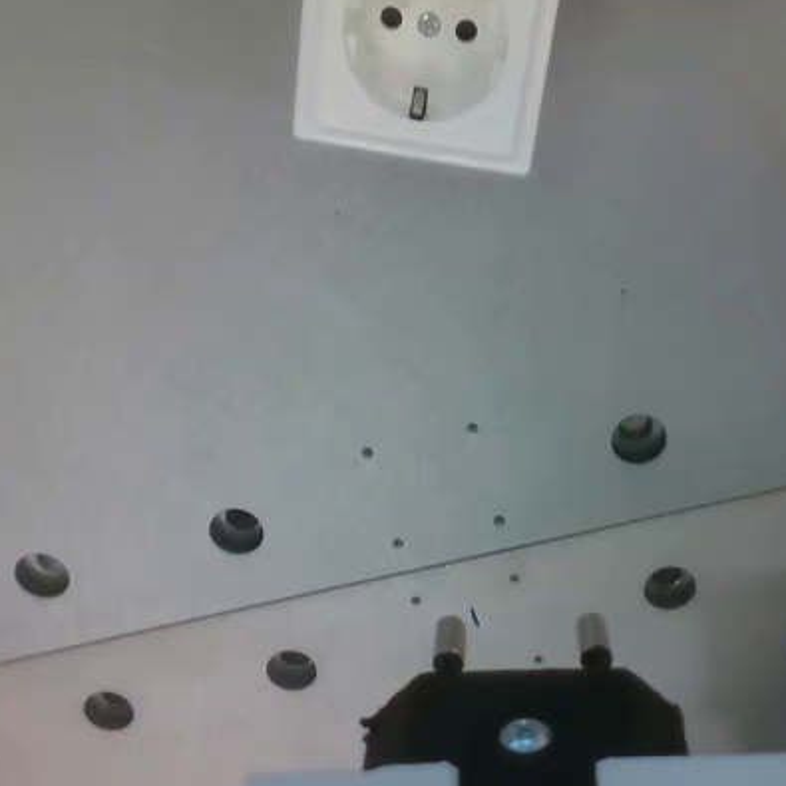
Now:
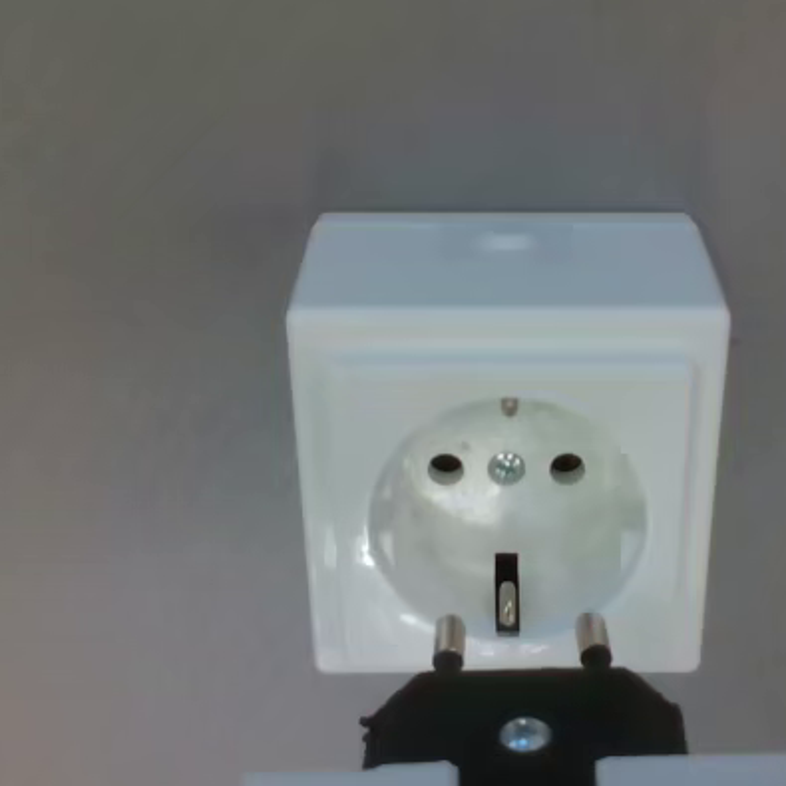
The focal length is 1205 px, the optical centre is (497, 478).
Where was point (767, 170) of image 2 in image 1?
out of view
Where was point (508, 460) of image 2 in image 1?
[430, 21]
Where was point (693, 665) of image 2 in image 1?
[524, 172]
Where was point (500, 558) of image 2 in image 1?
[417, 88]
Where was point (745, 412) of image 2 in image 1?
[587, 55]
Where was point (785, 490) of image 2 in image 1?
[607, 118]
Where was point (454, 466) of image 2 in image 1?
[397, 21]
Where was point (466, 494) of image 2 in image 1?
[402, 39]
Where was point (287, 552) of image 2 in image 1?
[274, 112]
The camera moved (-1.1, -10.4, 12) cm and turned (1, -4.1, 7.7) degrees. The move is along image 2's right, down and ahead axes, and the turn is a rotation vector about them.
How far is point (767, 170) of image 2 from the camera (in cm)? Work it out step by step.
Same point in image 1: out of view, so can't triangulate
Depth ~ 20.0 cm
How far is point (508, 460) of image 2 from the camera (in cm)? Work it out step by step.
Same point in image 1: (430, 21)
Lens distortion: small
Corrected for the turn = (430, 21) rotated by (-1, 4.1, -7.7) degrees = (458, 53)
Disparity in y = 53 - 460 = -407 px
Pixels from centre = 53 - 478 = -425 px
Depth = (focal length * move down - pixels from centre * move ahead) / disparity = (1205 * (-10.4) - (-425) * 12) / (-407) = (-12532 - (-5100)) / (-407) = -7432 / (-407) = 18.3 cm
